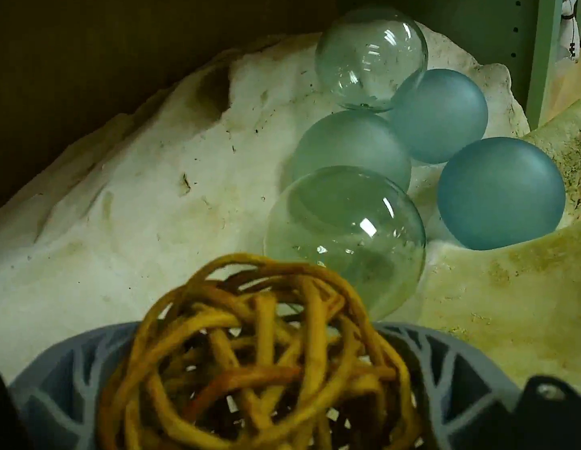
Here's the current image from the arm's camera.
[INFO] lens-to-spot at (x=345, y=133) distance: 31.6 cm.
[INFO] farther from camera (the spot at (x=542, y=11) vs the spot at (x=294, y=195)): The spot at (x=542, y=11).
[INFO] estimated depth of the spot at (x=287, y=244): 26.0 cm.
